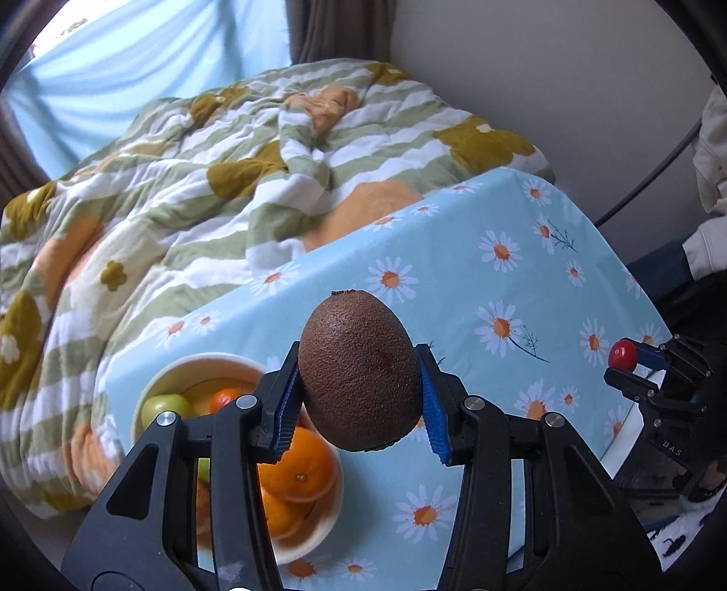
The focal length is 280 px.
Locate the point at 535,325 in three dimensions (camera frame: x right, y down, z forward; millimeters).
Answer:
(202, 55, 275)

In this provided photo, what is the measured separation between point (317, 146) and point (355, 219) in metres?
0.30

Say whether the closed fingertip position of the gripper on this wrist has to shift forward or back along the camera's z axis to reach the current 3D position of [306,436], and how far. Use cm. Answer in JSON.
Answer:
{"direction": "forward", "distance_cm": 3.5}

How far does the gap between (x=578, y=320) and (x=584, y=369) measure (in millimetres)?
66

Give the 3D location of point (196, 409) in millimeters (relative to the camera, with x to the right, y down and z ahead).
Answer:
(-156, 124, 210)

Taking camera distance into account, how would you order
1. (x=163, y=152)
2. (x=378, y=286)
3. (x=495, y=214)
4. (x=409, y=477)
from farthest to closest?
(x=163, y=152) > (x=495, y=214) > (x=378, y=286) > (x=409, y=477)

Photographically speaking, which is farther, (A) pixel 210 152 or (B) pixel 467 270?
(A) pixel 210 152

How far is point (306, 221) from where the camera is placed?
50.2 cm

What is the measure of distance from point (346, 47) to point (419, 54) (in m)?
0.37

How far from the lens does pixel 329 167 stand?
0.63m

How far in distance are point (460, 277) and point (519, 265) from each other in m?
0.09

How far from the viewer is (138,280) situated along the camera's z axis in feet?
1.51

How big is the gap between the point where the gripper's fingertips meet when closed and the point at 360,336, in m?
0.04

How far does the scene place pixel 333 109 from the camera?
69.3 cm

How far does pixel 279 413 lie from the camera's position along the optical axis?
0.249ft

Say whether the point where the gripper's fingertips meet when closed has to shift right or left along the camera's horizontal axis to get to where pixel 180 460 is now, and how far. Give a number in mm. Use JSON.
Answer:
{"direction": "left", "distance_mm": 50}

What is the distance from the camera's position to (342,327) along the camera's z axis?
9.8 cm

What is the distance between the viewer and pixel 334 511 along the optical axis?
159 mm

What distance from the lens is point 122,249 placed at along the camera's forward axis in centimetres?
43.9

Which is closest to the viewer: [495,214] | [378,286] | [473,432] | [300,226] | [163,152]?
[473,432]

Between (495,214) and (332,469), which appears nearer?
(332,469)

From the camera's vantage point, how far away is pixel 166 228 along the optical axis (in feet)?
1.63

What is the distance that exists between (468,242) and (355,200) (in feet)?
0.95

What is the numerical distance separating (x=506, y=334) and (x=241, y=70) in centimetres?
144.6

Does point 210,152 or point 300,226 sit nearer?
point 300,226

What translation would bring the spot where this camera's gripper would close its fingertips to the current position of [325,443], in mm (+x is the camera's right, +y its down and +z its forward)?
(-26, 83, 43)

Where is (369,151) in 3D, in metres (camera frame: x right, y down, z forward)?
(0.021, -0.318, 0.654)
